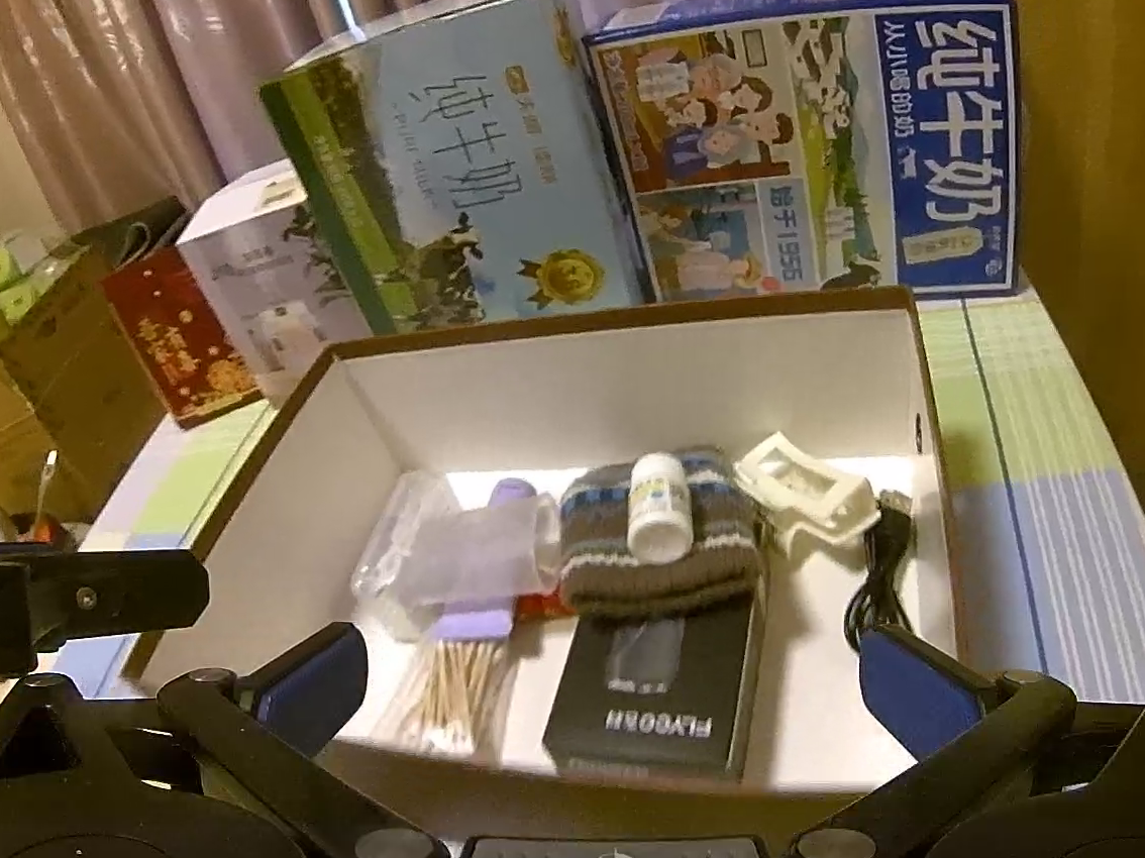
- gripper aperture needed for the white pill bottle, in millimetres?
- Approx. 27 mm
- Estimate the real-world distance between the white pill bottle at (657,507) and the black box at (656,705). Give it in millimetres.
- Approx. 83 mm
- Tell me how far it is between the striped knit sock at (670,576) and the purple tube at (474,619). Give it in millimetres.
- Approx. 117 mm
